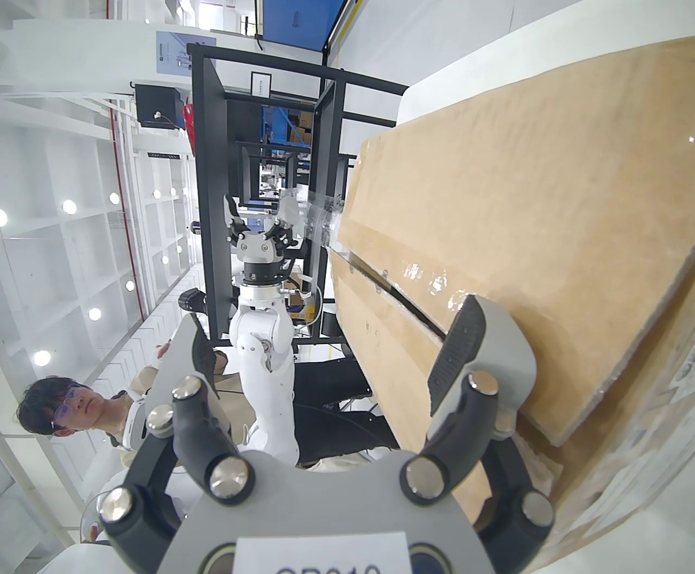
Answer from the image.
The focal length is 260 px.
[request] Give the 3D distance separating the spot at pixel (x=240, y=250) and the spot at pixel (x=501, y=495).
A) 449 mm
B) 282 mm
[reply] A
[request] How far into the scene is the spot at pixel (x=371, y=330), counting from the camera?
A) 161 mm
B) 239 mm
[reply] B
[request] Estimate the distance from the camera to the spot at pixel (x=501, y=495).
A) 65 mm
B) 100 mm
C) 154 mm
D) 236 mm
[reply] A
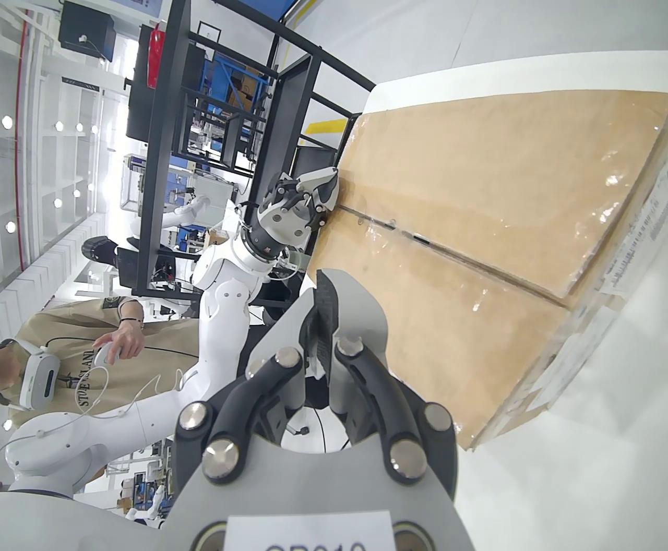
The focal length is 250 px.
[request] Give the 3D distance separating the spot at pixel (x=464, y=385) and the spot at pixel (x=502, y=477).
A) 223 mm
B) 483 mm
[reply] A
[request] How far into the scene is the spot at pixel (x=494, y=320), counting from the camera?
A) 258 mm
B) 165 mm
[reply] B
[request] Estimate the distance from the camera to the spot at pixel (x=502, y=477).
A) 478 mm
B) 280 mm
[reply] B
